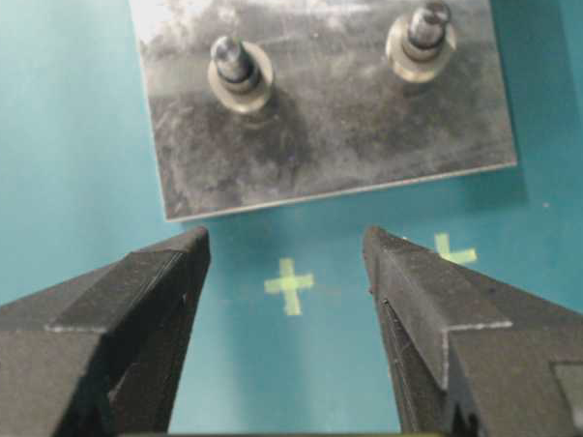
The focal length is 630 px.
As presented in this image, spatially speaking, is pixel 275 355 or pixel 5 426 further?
pixel 275 355

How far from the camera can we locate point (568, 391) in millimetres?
78

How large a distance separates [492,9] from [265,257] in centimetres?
15.2

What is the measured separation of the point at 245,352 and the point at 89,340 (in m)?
0.205

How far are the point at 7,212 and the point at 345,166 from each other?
0.161 meters

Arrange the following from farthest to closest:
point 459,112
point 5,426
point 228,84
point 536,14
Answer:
point 536,14 > point 459,112 > point 228,84 > point 5,426

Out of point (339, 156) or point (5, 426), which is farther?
point (339, 156)

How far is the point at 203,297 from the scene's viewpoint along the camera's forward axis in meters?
0.289

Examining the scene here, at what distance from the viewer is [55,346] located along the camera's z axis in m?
0.084

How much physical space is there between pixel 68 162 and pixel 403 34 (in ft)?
0.540

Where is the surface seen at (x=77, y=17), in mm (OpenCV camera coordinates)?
(-101, -95, 298)

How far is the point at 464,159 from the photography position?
259mm

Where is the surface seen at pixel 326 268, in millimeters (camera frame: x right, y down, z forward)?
(16, 23, 286)

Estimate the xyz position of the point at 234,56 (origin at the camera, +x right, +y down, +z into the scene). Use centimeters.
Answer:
(-1.9, -5.4, 21.1)

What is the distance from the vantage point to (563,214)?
279 mm

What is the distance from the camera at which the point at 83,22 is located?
0.976 ft

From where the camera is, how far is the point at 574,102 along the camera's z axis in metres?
0.281

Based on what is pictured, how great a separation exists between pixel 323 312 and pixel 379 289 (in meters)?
0.152

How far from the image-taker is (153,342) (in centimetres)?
12.5

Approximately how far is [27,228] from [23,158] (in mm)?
33

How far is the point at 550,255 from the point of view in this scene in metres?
0.279

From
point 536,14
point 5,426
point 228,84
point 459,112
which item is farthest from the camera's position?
point 536,14

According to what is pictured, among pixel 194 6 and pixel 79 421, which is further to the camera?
pixel 194 6
